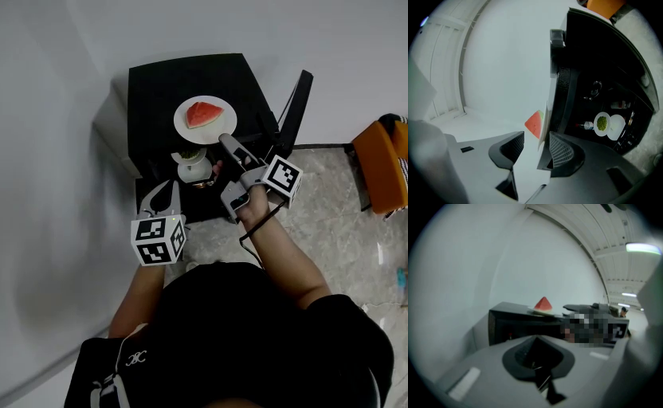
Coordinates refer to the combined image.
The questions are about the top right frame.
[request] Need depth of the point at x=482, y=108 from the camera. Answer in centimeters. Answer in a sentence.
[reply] The point at x=482, y=108 appears at a camera distance of 70.8 centimeters.
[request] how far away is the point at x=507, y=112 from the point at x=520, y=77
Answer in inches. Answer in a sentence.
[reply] The estimated distance from the point at x=507, y=112 to the point at x=520, y=77 is 15.4 inches.
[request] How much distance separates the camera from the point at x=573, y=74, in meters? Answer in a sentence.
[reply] In this image, the depth of the point at x=573, y=74 is roughly 0.081 meters.
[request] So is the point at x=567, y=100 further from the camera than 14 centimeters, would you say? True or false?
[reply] false
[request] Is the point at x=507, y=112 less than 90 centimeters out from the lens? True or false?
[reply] true
